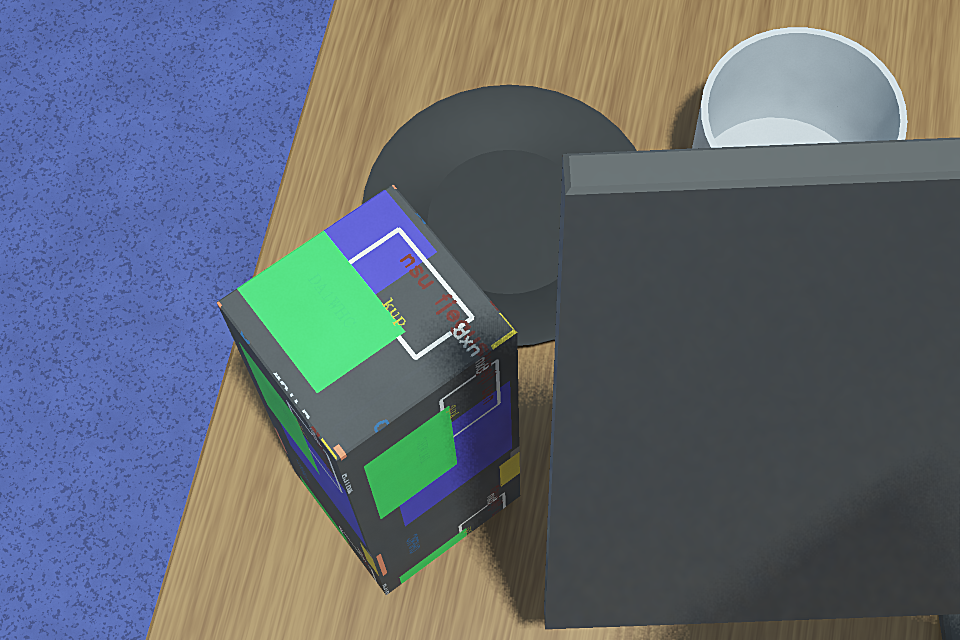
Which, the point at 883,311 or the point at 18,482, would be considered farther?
the point at 18,482

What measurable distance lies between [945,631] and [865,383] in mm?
339

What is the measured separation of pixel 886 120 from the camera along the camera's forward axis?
2.241ft

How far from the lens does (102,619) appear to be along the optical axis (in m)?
1.364

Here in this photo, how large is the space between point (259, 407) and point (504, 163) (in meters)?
0.169

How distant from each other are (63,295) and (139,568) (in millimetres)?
294

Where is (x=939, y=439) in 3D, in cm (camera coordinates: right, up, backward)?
(11.6, -3.0, -37.9)

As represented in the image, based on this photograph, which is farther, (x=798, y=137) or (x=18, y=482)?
(x=18, y=482)

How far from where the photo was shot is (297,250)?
1.701 feet

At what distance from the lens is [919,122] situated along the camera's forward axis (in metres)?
0.748

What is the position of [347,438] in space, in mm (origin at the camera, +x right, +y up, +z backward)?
(-43, -39, -491)

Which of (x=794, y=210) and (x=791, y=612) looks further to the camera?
(x=791, y=612)

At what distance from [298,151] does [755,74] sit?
226 mm

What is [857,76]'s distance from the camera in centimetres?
69.0

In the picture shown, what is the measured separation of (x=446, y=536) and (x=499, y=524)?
0.109 feet

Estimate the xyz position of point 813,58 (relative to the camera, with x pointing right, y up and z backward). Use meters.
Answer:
(0.154, 0.121, -0.696)

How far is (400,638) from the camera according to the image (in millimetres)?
653

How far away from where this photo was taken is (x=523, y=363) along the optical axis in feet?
2.305

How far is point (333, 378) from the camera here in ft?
1.638

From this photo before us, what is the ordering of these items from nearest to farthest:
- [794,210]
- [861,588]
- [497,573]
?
[794,210] < [861,588] < [497,573]

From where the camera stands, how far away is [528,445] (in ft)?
2.252

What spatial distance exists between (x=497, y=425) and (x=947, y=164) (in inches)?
13.09

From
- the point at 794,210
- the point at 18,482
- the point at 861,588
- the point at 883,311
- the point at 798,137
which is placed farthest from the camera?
the point at 18,482
